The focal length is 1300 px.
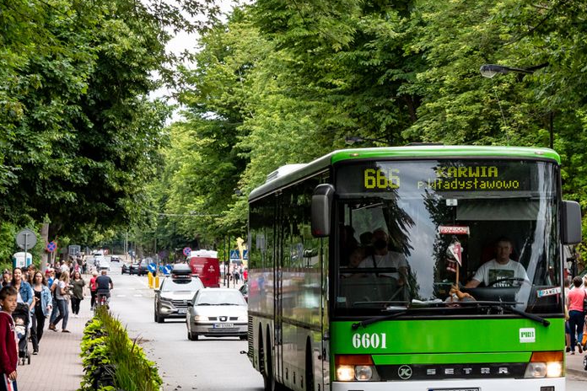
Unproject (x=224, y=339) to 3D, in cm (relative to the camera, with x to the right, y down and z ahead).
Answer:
(-214, 448, 4090)

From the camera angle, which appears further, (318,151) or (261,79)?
(261,79)

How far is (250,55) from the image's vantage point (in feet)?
220

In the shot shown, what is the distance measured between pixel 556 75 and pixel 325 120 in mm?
21579

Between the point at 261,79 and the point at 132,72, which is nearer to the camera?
the point at 132,72

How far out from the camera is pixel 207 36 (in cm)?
1720

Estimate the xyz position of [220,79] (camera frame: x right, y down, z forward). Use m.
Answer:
(-0.99, -1.57, 17.73)

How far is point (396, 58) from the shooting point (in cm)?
4818

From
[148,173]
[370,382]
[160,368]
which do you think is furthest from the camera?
[148,173]

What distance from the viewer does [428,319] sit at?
13.9 m

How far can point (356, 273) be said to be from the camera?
46.1 feet

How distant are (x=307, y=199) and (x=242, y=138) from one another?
53573mm

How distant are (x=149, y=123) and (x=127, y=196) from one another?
2590 mm

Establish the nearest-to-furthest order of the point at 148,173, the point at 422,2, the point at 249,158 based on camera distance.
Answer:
the point at 422,2, the point at 148,173, the point at 249,158

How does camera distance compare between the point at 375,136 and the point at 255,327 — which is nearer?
the point at 255,327

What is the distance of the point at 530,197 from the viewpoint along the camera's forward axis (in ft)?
46.7

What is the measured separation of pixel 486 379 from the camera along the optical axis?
552 inches

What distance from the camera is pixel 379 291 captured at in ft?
46.0

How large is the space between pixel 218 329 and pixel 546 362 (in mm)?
25082

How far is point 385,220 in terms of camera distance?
14.1 meters

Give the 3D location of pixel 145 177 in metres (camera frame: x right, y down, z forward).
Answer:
(-4.99, -0.61, 44.30)

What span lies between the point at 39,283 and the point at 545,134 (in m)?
17.9

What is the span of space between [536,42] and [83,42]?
11892 millimetres
